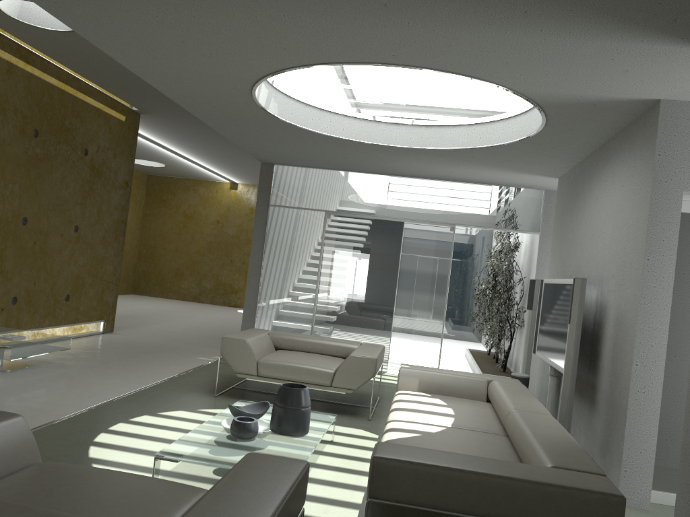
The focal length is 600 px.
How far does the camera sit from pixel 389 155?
272 inches

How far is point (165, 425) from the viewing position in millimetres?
4505

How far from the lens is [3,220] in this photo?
6384mm

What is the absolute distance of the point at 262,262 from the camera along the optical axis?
8.40 meters

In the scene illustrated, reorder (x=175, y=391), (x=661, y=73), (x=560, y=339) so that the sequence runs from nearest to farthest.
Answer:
(x=661, y=73) < (x=560, y=339) < (x=175, y=391)

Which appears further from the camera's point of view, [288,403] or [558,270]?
[558,270]

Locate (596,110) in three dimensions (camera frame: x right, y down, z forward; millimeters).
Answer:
(1841, -1085, 4382)

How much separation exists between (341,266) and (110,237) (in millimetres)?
3349

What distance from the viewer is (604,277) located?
4781 millimetres

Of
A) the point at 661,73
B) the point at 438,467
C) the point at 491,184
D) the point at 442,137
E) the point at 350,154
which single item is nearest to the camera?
the point at 438,467

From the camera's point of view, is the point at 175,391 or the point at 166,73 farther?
the point at 175,391

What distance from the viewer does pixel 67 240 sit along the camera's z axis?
24.8ft

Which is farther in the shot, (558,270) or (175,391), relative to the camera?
(558,270)

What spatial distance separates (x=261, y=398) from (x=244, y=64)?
311 centimetres

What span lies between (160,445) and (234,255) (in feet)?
39.5

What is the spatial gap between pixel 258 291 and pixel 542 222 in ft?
13.0

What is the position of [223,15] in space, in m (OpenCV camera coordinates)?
(-0.70, -1.40, 3.44)

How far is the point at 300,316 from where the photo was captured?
830cm

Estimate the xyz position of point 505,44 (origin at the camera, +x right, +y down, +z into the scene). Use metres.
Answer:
(0.91, -1.21, 3.38)

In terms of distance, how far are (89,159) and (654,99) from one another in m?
6.64

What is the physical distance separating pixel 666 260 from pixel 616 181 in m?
1.03

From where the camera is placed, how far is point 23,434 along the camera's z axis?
243 cm

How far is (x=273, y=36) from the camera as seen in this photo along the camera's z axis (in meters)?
3.68
